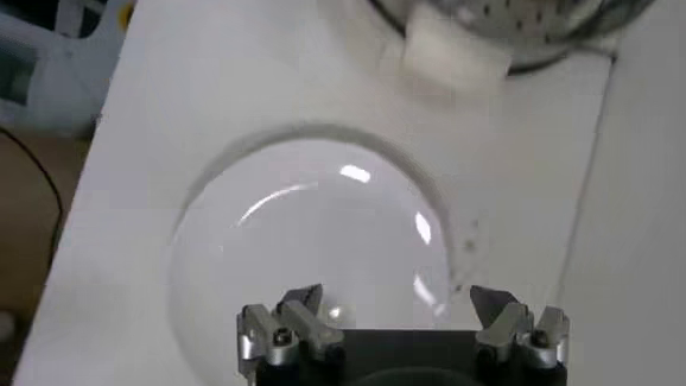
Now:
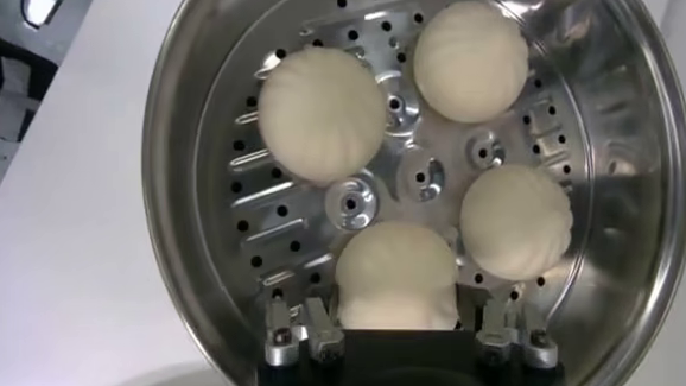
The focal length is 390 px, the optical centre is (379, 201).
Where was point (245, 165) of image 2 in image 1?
out of view
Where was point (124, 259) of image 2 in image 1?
[242, 39]
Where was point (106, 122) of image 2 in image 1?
out of view
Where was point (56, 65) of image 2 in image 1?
out of view
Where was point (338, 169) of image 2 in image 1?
out of view
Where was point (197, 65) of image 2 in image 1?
out of view
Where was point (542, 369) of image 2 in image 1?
on the gripper
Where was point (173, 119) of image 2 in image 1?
out of view
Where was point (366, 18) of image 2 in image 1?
out of view
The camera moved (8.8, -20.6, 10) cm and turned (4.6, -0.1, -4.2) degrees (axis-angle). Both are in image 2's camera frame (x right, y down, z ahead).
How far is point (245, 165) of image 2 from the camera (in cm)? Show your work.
Same point in image 1: out of view, so can't triangulate
Depth by eye ≈ 23.3 cm
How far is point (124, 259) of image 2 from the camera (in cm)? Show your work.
Same point in image 1: (242, 39)
Lens distortion: small
With the camera's turn undone = (242, 39) rotated by (-4.6, 0.1, 4.2) degrees = (258, 66)
Parallax in y = 66 − 259 = -193 px
Pixels from centre = 66 − 201 = -135 px
Depth = (focal length × move down − pixels from centre × move ahead) / parallax = (390 × (-20.6) − (-135) × 10) / (-193) = (-8034 − (-1350)) / (-193) = -6684 / (-193) = 34.6 cm
